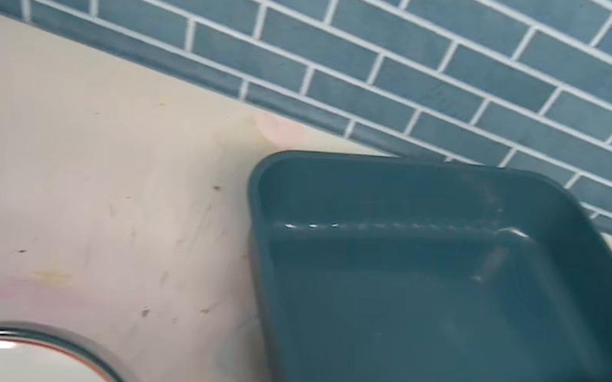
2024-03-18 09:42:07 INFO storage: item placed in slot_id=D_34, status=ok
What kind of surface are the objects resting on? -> A pale, stained, scuffed surface
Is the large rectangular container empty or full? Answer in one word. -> Empty
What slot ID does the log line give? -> D_34
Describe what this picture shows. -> A dark teal rectangular bin sits on a pale, stained surface beside a blue brick-patterned tile wall, with part of a round white item with a dark rim at the lower left.
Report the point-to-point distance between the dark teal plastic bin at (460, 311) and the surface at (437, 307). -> 0.025 m.
